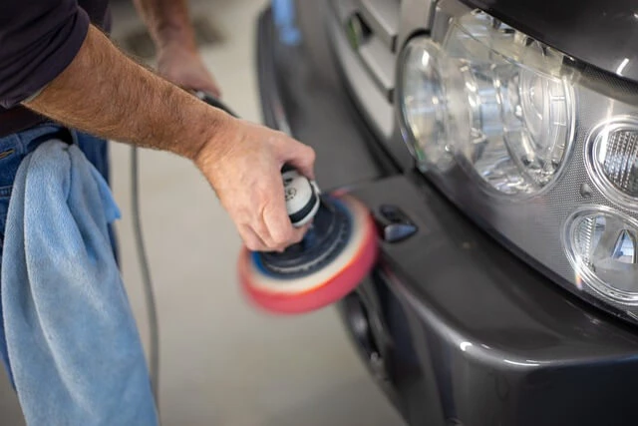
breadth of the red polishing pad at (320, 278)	0.15 m
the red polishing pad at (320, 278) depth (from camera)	1.18 m
